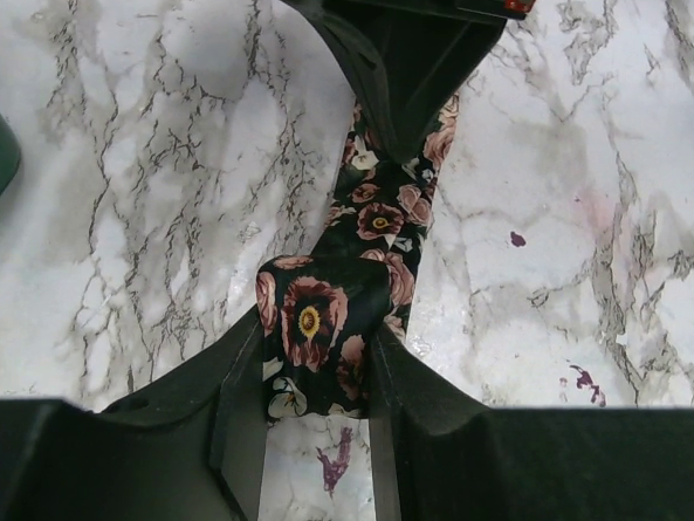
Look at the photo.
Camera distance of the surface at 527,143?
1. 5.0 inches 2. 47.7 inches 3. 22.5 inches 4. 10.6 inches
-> 4
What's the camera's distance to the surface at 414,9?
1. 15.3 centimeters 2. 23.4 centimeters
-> 1
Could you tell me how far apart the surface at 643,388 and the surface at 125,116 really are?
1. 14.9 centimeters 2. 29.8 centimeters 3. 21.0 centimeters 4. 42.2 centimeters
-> 2
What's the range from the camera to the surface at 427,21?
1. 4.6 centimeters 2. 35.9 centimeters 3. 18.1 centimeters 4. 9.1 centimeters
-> 3
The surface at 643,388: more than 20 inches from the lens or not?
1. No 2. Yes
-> 1
